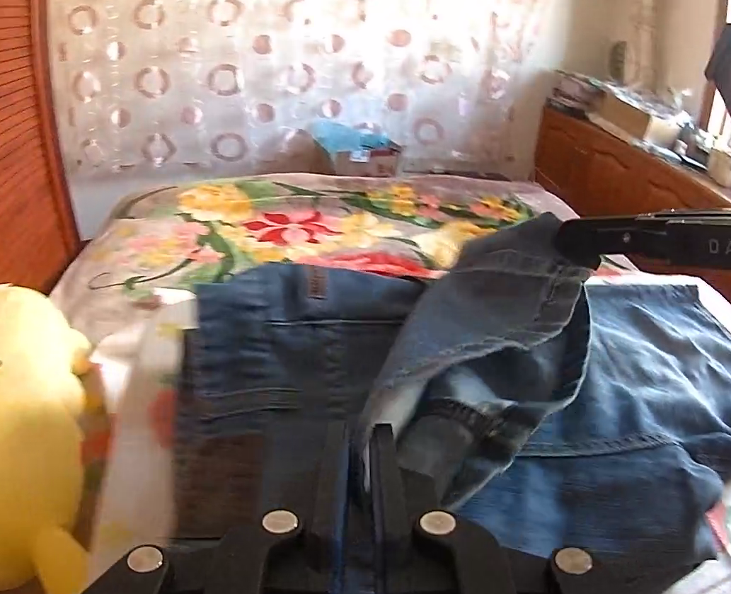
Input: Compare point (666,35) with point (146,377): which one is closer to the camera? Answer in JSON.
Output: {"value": "point (146,377)"}
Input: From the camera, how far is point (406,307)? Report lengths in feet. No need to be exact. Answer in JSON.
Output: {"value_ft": 1}
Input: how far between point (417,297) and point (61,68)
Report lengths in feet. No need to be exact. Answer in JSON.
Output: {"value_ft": 7}
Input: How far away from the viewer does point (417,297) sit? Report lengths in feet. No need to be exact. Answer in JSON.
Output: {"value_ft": 1}
